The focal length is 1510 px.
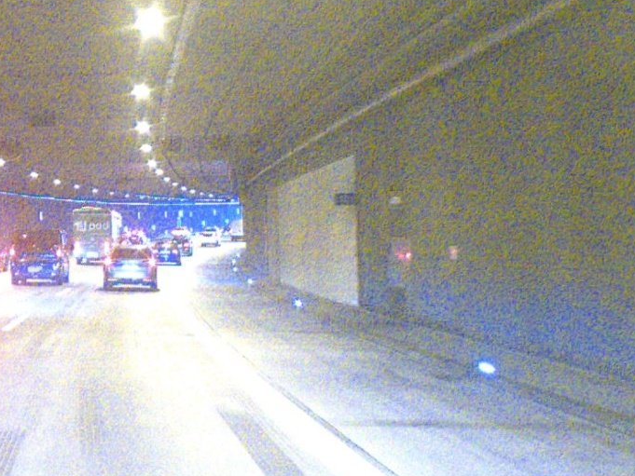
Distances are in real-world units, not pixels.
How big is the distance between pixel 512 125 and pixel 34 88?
17.5 metres

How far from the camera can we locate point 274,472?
1048cm

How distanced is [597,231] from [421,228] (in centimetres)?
957

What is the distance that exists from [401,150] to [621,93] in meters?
12.3

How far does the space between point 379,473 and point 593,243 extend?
25.5 feet

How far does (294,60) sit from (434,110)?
7.19m

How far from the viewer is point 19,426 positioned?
12483 mm

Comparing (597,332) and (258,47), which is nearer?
(597,332)

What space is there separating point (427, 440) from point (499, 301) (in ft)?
31.7

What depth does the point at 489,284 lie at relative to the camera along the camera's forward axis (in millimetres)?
22341

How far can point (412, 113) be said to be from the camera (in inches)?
1079

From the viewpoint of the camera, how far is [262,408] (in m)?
14.5

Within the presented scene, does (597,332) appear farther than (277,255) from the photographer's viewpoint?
No

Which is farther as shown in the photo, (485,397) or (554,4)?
(554,4)

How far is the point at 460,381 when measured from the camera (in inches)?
713

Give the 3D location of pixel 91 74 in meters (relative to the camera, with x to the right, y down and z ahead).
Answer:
(-5.02, -3.47, 33.24)

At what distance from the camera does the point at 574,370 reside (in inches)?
696

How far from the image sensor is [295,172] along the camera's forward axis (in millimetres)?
47179

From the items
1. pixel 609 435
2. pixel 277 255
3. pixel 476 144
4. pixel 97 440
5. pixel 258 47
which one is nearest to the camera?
pixel 97 440

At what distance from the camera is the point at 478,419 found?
14.0m

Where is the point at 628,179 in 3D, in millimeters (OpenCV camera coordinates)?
(3237, -594, 16505)

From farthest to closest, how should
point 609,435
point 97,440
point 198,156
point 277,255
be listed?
point 198,156 > point 277,255 > point 609,435 > point 97,440

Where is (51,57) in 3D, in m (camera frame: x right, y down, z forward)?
(-5.30, -3.47, 29.80)
